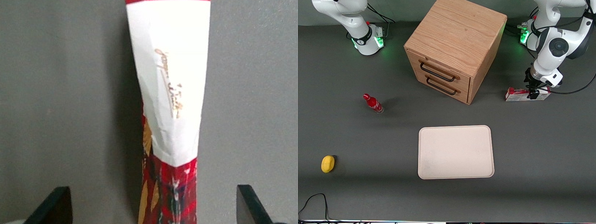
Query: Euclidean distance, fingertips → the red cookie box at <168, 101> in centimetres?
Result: 7 cm
